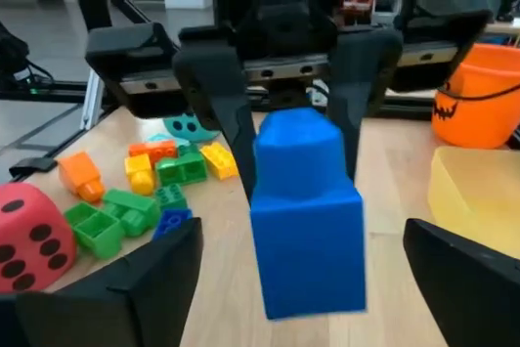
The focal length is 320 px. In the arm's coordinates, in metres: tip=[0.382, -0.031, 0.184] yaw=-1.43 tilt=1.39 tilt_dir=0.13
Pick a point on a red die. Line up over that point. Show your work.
Red die: at (19, 248)
Spot straight below the gripper: (306, 231)
Error right in the picture ≈ -0.222 m
Error up in the picture ≈ 0.108 m (measured in the arm's xy plane; from this camera angle, the point appears below the landing spot)
Picture right, in the arm's axes = (cos(yaw), sin(yaw)) = (cos(-1.43), sin(-1.43)) = (0.140, -0.990)
Picture up, in the arm's axes = (-sin(yaw), cos(yaw)) = (0.990, 0.140)
Move = error right · picture right + error up · picture up = -0.222 · (0.140, -0.990) + 0.108 · (0.990, 0.140) = (0.076, 0.235) m
New position = tip + move = (0.382, -0.031) + (0.076, 0.235) = (0.458, 0.204) m
Length of the move = √(0.076² + 0.235²) = 0.247 m
Lined up before the move (within 0.02 m)? 0.247 ≥ 0.02, so no
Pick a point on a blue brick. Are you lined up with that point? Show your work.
Blue brick: at (306, 201)
Spot straight below the gripper: (306, 231)
Error right in the picture ≈ -0.002 m
Error up in the picture ≈ -0.005 m (measured in the arm's xy plane; from this camera angle, the point appears above the landing spot)
Picture right, in the arm's axes = (cos(yaw), sin(yaw)) = (cos(-1.43), sin(-1.43)) = (0.140, -0.990)
Picture up, in the arm's axes = (-sin(yaw), cos(yaw)) = (0.990, 0.140)
Move = error right · picture right + error up · picture up = -0.002 · (0.140, -0.990) + (-0.005) · (0.990, 0.140) = (-0.005, 0.001) m
New position = tip + move = (0.382, -0.031) + (-0.005, 0.001) = (0.377, -0.030) m
Length of the move = √((-0.005)² + 0.001²) = 0.005 m
Lined up (within 0.02 m)? 0.005 < 0.02, so yes
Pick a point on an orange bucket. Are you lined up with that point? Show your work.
Orange bucket: at (503, 74)
Spot straight below the gripper: (306, 231)
Error right in the picture ≈ 0.281 m
Error up in the picture ≈ 0.326 m
Picture right, in the arm's axes = (cos(yaw), sin(yaw)) = (cos(-1.43), sin(-1.43)) = (0.140, -0.990)
Picture up, in the arm's axes = (-sin(yaw), cos(yaw)) = (0.990, 0.140)
Move = error right · picture right + error up · picture up = 0.281 · (0.140, -0.990) + 0.326 · (0.990, 0.140) = (0.362, -0.233) m
New position = tip + move = (0.382, -0.031) + (0.362, -0.233) = (0.744, -0.264) m
Length of the move = √(0.362² + (-0.233)²) = 0.431 m
Lined up (within 0.02 m)? 0.431 ≥ 0.02, so no
